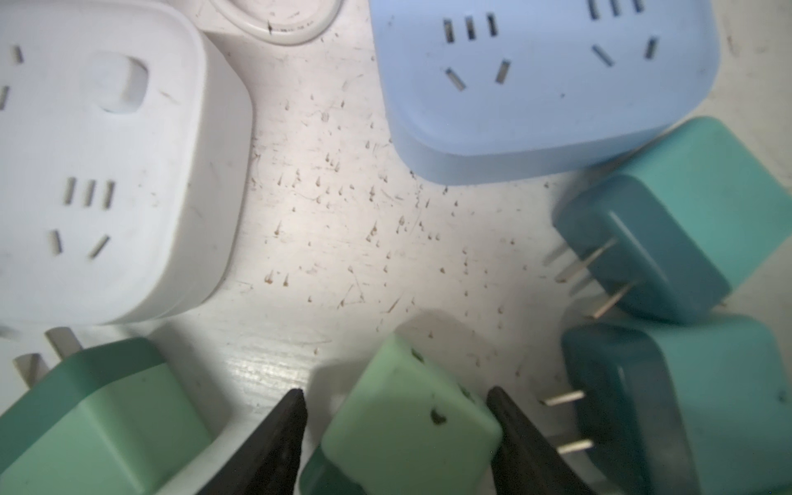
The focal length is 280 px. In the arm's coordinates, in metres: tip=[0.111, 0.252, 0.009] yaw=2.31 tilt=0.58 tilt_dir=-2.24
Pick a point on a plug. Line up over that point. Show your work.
Plug: pixel (103, 430)
Spot straight below the gripper: (391, 402)
Gap right in the picture ≈ -0.079 m
Gap up in the picture ≈ -0.001 m
Picture right, in the arm's axes = (cos(yaw), sin(yaw)) = (cos(2.31), sin(2.31)) = (-0.674, 0.739)
Picture up, in the arm's axes = (-sin(yaw), cos(yaw)) = (-0.739, -0.674)
Move = gap right · picture right + gap up · picture up = -0.079 · (-0.674, 0.739) + (-0.001) · (-0.739, -0.674) = (0.054, -0.058) m
New position = tip + move = (0.111, 0.252) + (0.054, -0.058) = (0.165, 0.194) m
Distance to move = √(0.054² + (-0.058)²) = 0.079 m
Already lined up (within 0.02 m)? 0.079 ≥ 0.02, so no
